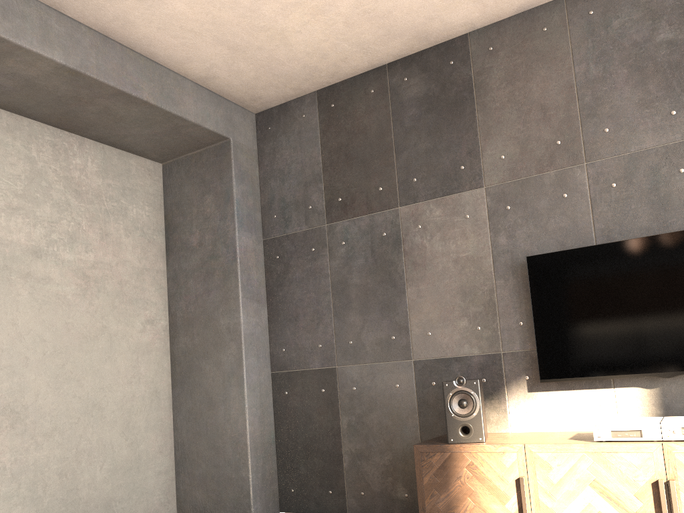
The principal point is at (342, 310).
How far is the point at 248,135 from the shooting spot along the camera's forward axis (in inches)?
179

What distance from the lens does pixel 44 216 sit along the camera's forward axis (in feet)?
12.5

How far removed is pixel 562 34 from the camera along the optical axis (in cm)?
343

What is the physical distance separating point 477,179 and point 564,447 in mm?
1704

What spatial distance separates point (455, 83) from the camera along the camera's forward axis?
377 cm

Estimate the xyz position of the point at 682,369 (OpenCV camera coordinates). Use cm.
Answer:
(171, 30, 295)

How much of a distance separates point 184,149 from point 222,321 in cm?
136

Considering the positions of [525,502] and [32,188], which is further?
[32,188]

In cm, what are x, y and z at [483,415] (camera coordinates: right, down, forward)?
(75, 56, 312)

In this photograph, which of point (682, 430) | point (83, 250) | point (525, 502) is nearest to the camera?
point (682, 430)

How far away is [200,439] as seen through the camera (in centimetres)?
436

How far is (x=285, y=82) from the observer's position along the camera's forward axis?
13.8ft

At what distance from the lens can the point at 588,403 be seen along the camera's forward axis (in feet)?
10.7

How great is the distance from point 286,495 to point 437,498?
1.51m

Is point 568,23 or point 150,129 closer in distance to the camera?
point 568,23

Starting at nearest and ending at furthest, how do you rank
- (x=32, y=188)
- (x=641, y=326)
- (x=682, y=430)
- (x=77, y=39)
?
(x=682, y=430) → (x=641, y=326) → (x=77, y=39) → (x=32, y=188)

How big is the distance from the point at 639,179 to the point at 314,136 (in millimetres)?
2214

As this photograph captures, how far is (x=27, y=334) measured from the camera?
363 centimetres

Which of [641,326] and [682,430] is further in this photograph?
[641,326]

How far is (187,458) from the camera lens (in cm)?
441

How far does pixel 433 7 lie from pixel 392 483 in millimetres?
2938

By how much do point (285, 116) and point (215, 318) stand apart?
1.62 meters

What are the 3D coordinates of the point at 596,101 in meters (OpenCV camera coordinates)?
(1.43, -1.18, 3.32)
